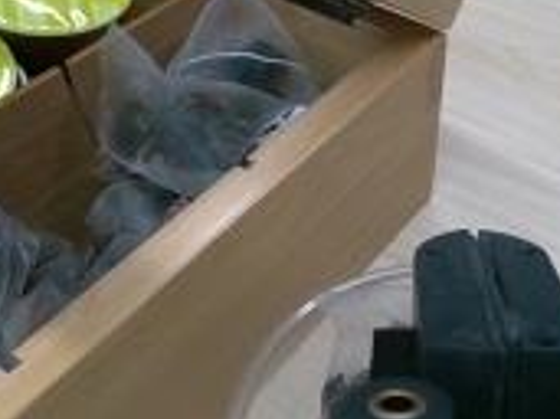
**Estimate how far from the lens the spot at column 430, row 171 is. In cm, please. Roughly is fine. Say it as you would aloud.**
Twenty-six centimetres.

**Estimate how far from the lens the spot at column 257, row 335 is. In cm, please. Roughly is fine. Say it as you would aloud.**
Twenty-one centimetres.

**Estimate how far from the lens the spot at column 214, row 391 is. In cm, please. Roughly is fine. Say it as you would aloud.**
Twenty centimetres.

**Estimate how far from the lens the spot at column 106, row 378 is. In cm, please. Roughly is fine. Say it as you would aloud.**
Sixteen centimetres.

**Estimate how far from the lens the spot at column 191, row 96 is. In cm, please. Roughly is fine. Say it as you would aloud.**
Twenty-one centimetres.

**Estimate how far from the lens the spot at column 224, row 240 is. In cm, please. Roughly is fine. Say it as you would aloud.**
Seventeen centimetres.

**How far off is the spot at column 365, row 184 from whoever took this picture? In cm, please. Roughly is fine. Say it as you would aloud.**
Twenty-two centimetres.

